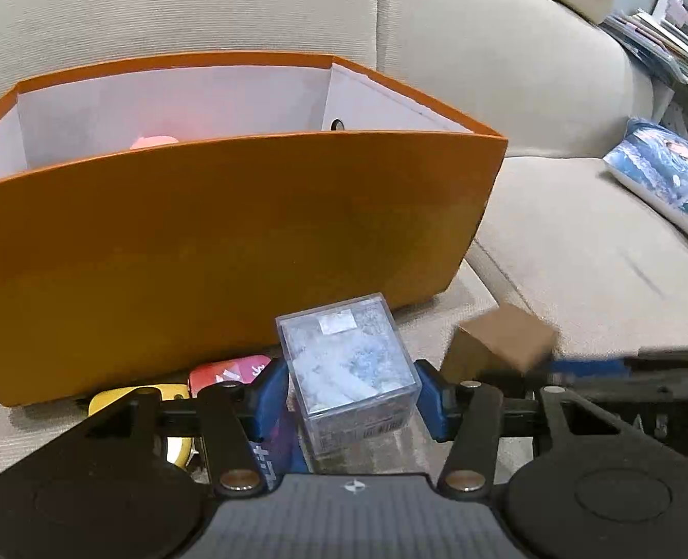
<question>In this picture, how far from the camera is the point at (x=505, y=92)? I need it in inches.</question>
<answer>Roughly 18.3in.</answer>
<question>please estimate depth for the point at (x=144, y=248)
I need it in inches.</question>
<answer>Roughly 4.8in from the viewpoint.</answer>
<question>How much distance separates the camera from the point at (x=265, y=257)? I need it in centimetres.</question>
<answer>It's 15.9cm away.</answer>
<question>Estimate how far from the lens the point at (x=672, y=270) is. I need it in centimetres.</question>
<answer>Looks like 38.2cm.</answer>
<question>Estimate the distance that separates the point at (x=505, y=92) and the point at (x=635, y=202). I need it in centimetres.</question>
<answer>The distance is about 29.2cm.</answer>
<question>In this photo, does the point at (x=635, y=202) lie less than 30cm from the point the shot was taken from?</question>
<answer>no</answer>
